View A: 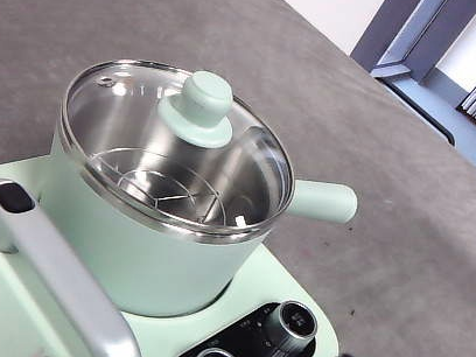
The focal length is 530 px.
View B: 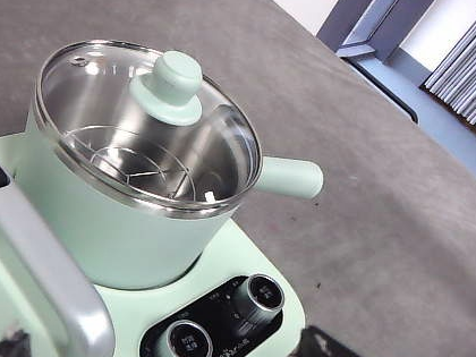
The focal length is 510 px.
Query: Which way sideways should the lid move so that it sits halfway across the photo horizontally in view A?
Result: right
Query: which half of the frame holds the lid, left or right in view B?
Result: left
